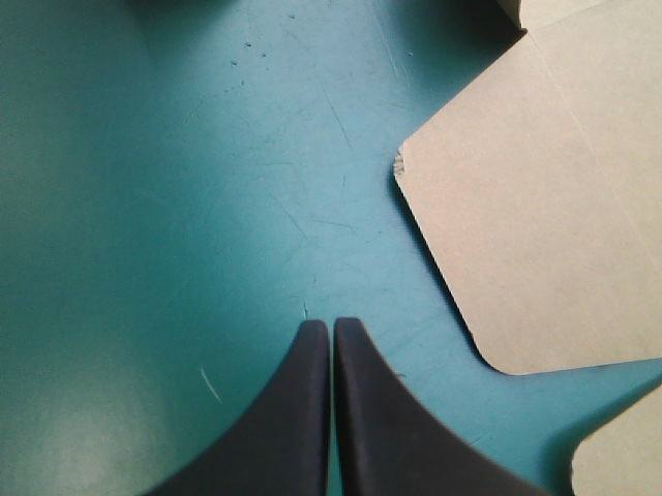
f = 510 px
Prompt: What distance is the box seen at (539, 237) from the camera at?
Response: 26.5cm

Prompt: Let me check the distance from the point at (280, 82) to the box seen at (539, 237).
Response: 15.9cm

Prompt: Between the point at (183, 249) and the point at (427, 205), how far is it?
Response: 12.6cm

